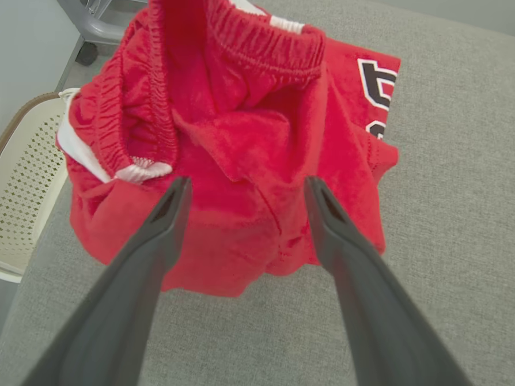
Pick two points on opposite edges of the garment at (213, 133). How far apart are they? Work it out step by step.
True size ≈ 19.0 cm
Edge pixels: (64, 115), (398, 157)
Size in the image = √((398 − 64)² + (157 − 115)²) = 337 px
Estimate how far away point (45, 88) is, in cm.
55.1
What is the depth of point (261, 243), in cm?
12.1
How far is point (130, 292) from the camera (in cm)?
6.5
